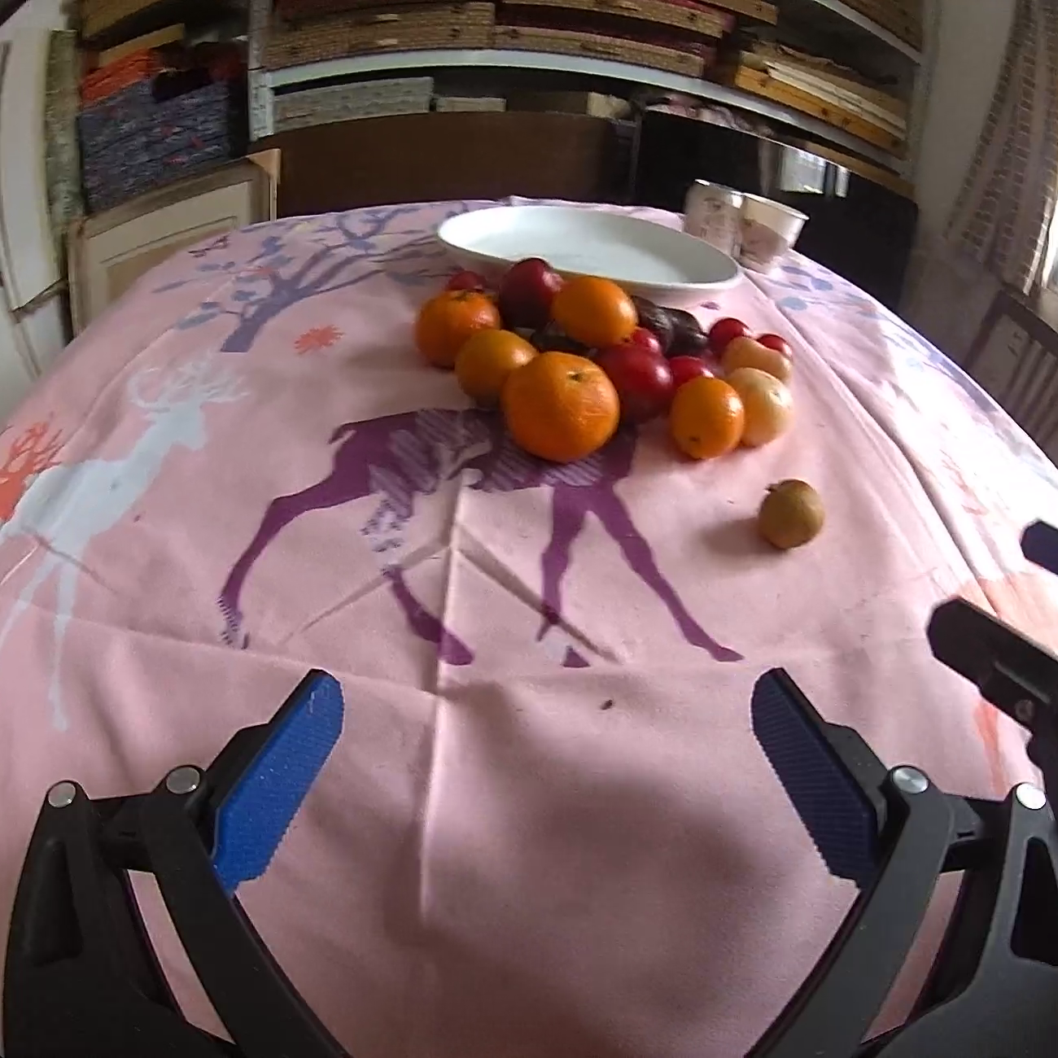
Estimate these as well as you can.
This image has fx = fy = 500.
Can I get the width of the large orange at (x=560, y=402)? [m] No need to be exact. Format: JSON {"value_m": 0.05}
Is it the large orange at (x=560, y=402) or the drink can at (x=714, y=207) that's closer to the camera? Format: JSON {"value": "large orange"}
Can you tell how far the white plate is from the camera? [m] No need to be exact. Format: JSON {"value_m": 0.42}
